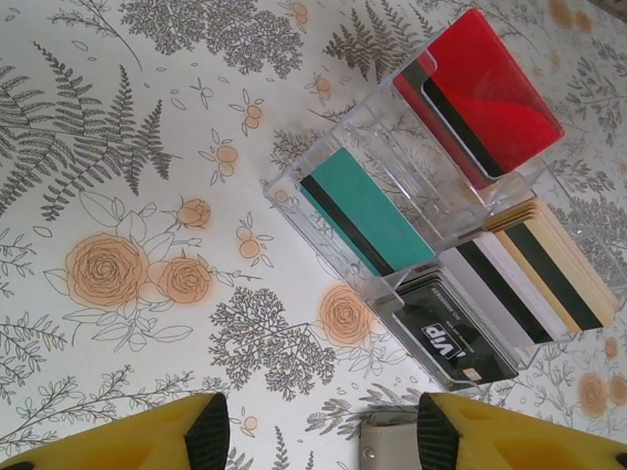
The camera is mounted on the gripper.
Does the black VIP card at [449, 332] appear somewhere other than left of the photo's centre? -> Yes.
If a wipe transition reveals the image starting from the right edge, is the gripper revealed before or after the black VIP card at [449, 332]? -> After.
